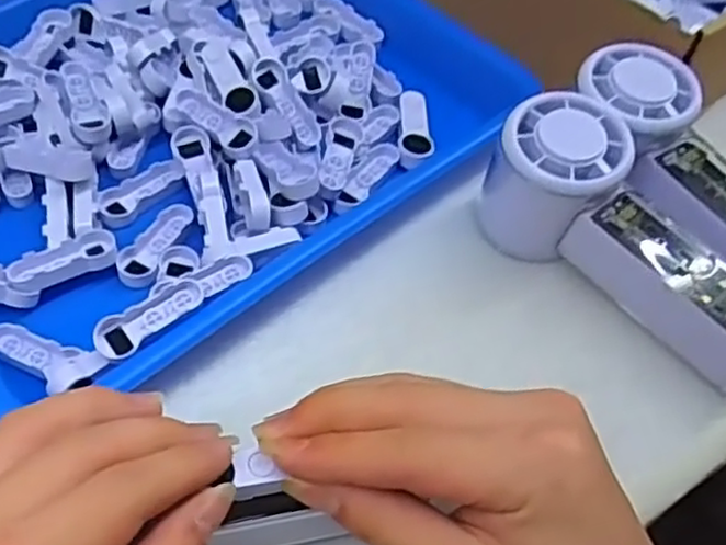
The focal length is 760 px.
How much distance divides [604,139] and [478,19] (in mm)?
170

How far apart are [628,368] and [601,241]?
5.9 centimetres

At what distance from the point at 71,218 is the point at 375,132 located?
6.75 inches

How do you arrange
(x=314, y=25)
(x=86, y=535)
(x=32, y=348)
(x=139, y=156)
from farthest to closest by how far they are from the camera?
1. (x=314, y=25)
2. (x=139, y=156)
3. (x=32, y=348)
4. (x=86, y=535)

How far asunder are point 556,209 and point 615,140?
38 mm

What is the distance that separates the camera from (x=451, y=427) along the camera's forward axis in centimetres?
23.5

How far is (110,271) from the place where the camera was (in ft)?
1.15

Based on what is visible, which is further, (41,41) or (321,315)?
(41,41)

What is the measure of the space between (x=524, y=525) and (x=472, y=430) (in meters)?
0.03

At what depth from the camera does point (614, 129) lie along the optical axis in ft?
1.24

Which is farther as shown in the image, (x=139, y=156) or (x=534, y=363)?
(x=139, y=156)

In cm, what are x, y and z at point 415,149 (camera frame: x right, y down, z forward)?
(2.5, -6.2, 42.6)

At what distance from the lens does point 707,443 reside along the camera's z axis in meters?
0.35

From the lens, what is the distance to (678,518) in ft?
1.94

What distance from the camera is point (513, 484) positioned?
227 mm

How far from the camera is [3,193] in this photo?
36.8cm

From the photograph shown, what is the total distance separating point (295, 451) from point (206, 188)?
16.9cm

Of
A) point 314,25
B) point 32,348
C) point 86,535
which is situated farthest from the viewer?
point 314,25

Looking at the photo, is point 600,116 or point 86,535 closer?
point 86,535

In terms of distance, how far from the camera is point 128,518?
0.20 metres

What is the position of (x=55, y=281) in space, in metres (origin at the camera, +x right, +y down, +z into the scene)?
(-0.141, 0.004, 0.334)

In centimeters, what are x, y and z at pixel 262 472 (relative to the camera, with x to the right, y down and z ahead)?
(-3.4, 6.7, 24.5)

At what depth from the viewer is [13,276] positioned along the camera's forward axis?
0.33 metres
